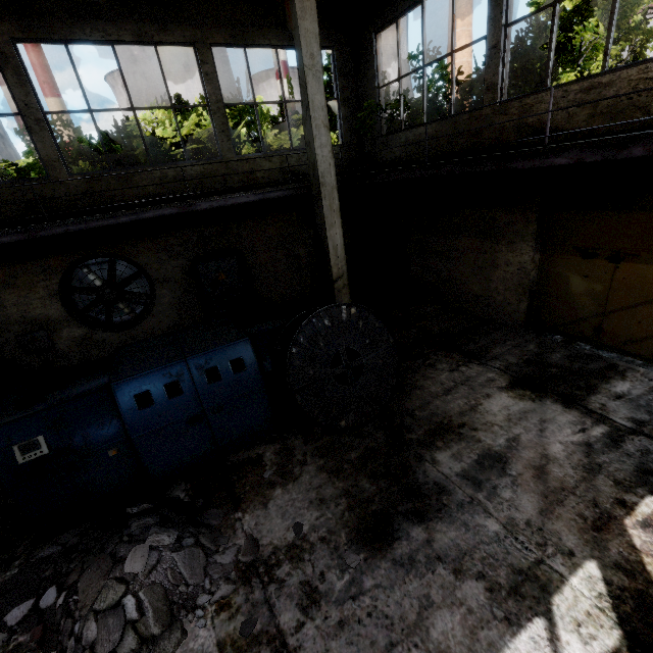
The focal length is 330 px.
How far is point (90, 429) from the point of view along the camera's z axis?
4.67 meters

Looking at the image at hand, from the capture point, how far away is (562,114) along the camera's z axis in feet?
19.8

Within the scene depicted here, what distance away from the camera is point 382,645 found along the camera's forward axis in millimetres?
3119

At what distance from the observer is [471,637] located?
308 centimetres

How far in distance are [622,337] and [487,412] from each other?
354 cm

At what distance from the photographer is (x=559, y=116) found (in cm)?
610

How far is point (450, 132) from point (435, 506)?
27.4 feet

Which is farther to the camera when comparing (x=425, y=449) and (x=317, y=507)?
(x=425, y=449)

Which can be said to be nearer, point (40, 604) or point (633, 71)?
point (40, 604)

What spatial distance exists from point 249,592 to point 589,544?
3848 millimetres

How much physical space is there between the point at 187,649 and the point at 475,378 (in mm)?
5991

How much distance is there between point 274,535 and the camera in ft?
13.9

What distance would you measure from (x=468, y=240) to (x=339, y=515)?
7.40m

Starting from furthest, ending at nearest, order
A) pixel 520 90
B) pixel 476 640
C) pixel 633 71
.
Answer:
pixel 520 90, pixel 633 71, pixel 476 640

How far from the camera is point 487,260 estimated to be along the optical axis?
27.5 feet

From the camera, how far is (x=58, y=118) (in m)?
18.0

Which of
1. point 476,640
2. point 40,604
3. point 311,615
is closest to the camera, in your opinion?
point 476,640

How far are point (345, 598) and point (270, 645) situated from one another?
0.84 m

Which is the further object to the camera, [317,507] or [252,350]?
[252,350]

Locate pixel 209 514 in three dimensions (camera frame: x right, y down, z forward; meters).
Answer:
(-1.66, 2.68, 4.65)

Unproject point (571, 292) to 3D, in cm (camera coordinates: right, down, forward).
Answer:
(538, -75, 716)

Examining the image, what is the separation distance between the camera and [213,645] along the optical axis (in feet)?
10.8

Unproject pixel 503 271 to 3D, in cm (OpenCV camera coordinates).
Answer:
(438, -135, 808)
